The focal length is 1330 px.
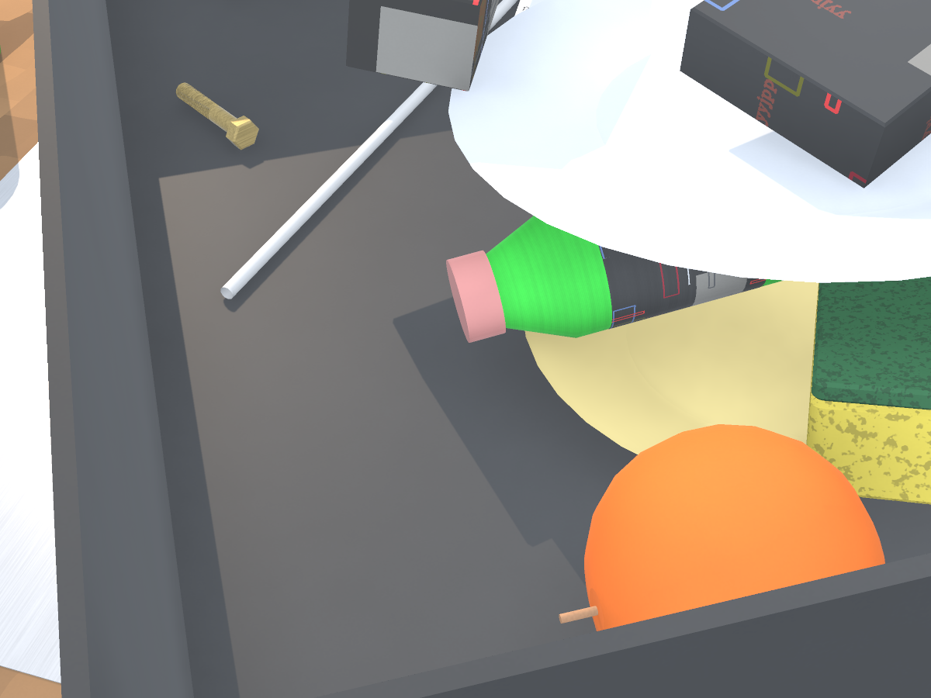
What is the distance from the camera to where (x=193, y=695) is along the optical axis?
1.266 feet

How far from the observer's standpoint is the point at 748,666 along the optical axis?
0.21 meters

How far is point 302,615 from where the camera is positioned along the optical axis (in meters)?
0.41

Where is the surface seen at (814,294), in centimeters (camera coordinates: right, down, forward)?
(13.3, -2.1, 50.5)

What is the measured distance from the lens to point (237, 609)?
40.8cm

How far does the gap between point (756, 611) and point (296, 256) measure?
35.9cm

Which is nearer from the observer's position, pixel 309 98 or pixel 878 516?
pixel 878 516

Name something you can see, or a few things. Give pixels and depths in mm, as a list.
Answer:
- bolt (233, 126): 584 mm

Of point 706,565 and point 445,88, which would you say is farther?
point 445,88

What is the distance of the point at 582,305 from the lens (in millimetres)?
446

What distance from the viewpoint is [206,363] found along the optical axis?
1.607ft

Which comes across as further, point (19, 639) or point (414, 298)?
point (414, 298)

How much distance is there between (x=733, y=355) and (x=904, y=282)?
0.251ft

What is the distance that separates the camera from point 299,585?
16.32 inches

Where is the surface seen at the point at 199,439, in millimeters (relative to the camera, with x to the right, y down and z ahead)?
(-92, 31, 462)

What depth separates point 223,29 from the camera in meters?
0.67

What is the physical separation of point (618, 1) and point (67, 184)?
0.990 feet

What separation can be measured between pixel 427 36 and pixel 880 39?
0.15 metres
